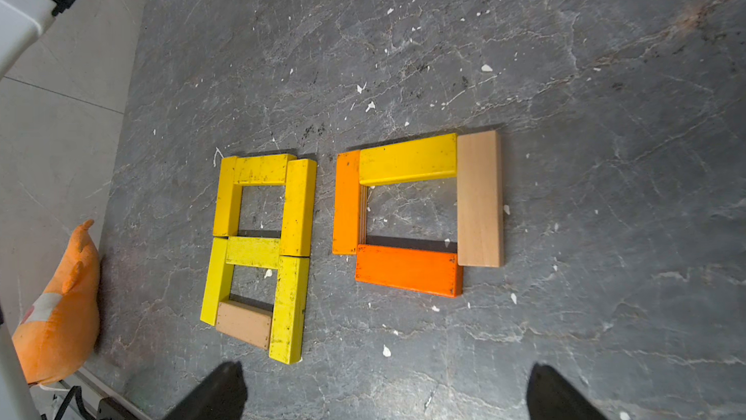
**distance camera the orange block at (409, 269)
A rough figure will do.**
10in

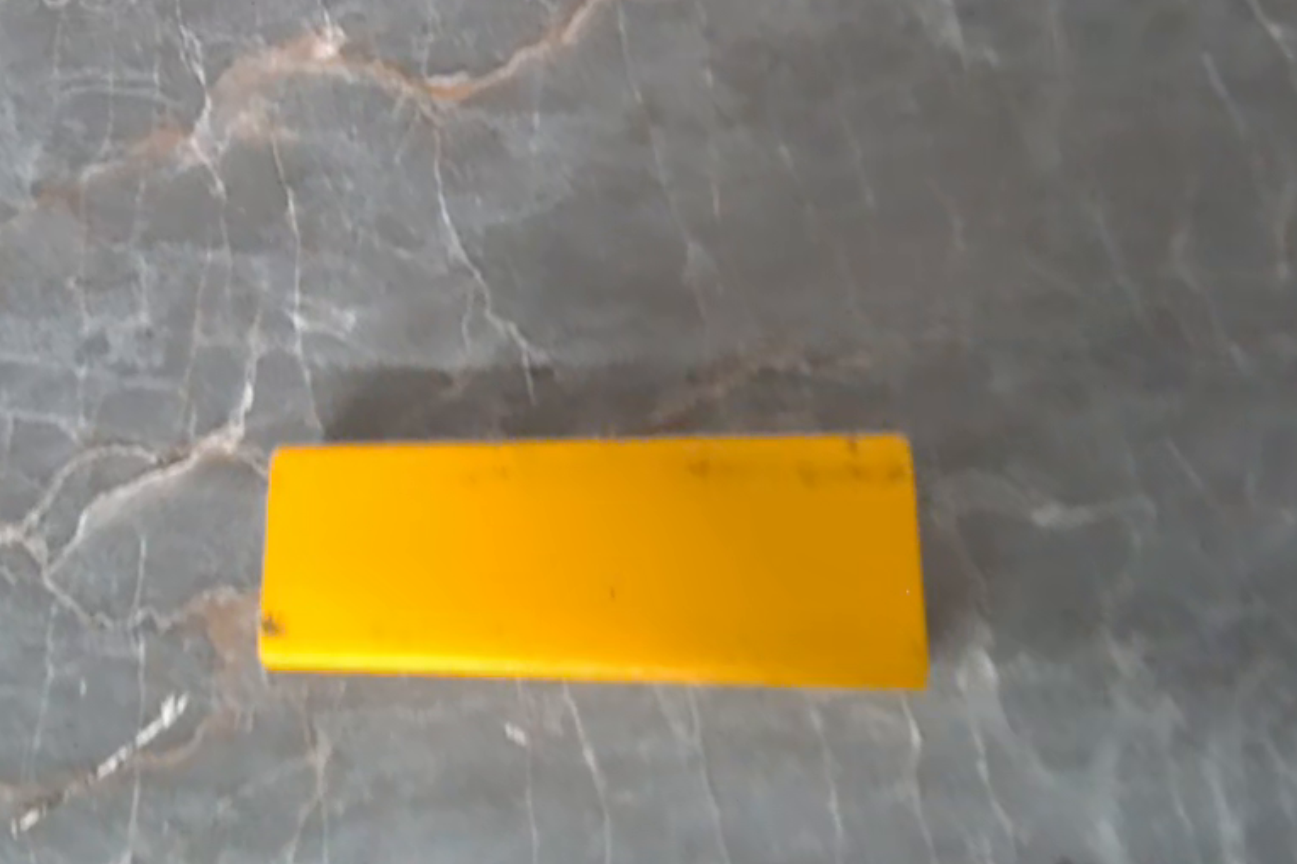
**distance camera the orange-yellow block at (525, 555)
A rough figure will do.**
6in

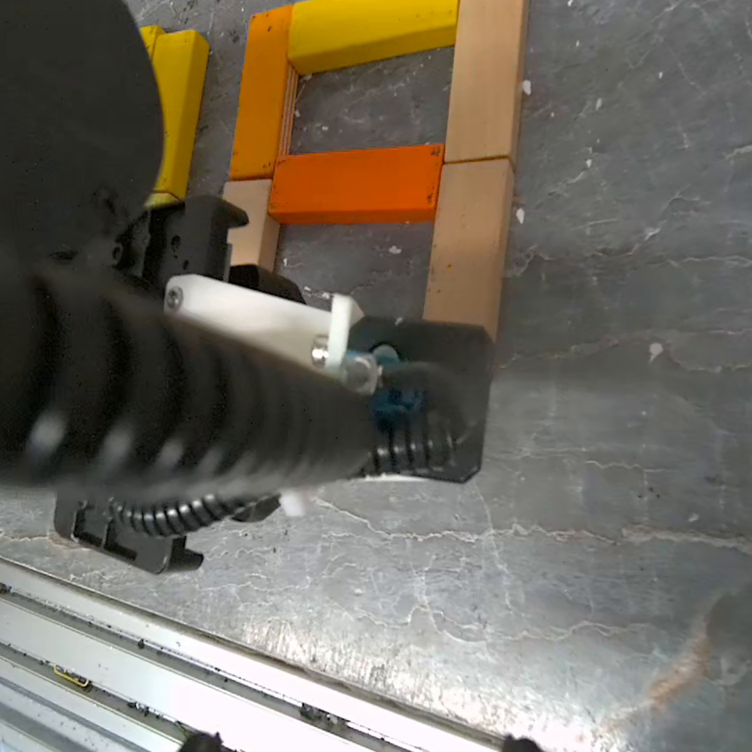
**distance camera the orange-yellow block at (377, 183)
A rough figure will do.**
11in

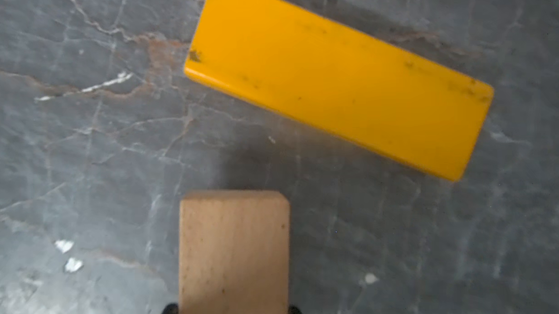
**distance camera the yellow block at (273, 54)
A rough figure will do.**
3in

